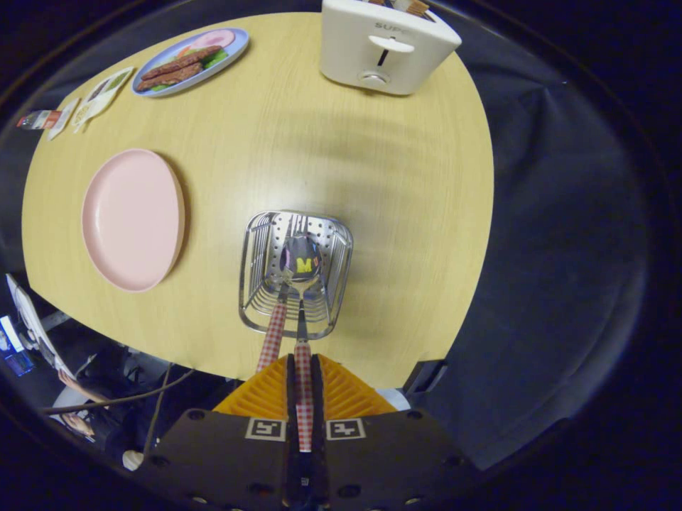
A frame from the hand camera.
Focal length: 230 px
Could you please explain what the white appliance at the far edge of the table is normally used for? It is normally used for toasting slices of bread.
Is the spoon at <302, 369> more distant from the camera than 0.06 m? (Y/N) Y
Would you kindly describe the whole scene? A gripper with orange fingers holds a utensil with a red-and-white checkered handle over a metal basket on a light wooden table. An empty pink plate, a dish of food, some small packets and a white toaster are also on the table. Dark material surrounds much of the table.
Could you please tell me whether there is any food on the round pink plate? No, it's empty.
